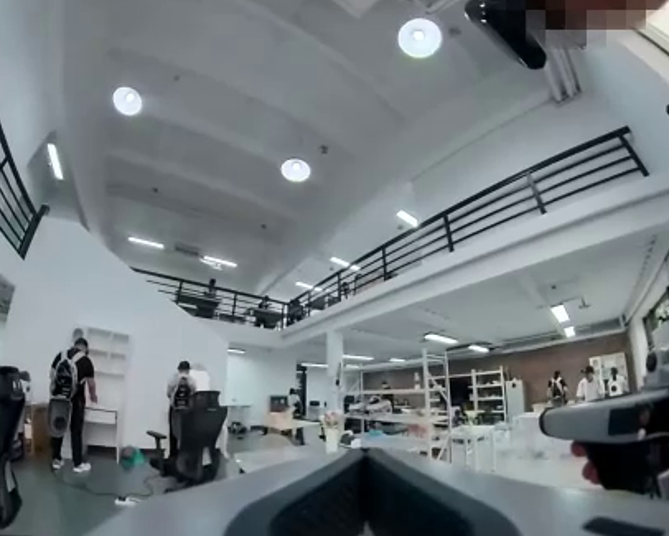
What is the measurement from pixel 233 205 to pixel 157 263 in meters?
4.143

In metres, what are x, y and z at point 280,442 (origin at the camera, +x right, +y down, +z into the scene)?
(-0.489, 1.416, 1.726)

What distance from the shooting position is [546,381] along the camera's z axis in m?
4.894

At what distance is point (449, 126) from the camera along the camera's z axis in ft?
13.121

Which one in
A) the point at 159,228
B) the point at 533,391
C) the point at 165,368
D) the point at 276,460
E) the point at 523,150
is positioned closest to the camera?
the point at 276,460

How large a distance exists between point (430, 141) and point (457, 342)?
4392mm

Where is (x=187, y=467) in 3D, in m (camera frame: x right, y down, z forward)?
(-1.300, 1.552, 1.507)

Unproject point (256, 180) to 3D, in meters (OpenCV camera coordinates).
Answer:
(-1.938, -2.199, 6.230)

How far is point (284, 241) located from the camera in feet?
26.327

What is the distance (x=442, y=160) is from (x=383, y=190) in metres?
1.289

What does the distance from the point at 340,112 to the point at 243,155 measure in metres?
2.353

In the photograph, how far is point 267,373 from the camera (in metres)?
6.782

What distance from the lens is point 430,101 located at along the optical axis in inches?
166.80

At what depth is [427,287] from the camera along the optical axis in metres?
3.228

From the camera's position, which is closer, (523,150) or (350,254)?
(523,150)

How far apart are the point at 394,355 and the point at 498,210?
4.871 metres

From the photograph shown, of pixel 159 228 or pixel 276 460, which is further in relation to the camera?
pixel 159 228

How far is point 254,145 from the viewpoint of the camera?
540.2cm

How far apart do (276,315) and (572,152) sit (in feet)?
23.138

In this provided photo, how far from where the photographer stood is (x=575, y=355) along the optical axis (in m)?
4.556

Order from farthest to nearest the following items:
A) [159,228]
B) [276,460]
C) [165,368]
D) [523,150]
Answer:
[159,228] > [165,368] > [523,150] > [276,460]

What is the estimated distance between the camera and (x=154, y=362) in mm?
3464

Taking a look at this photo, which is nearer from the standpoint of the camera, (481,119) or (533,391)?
(481,119)
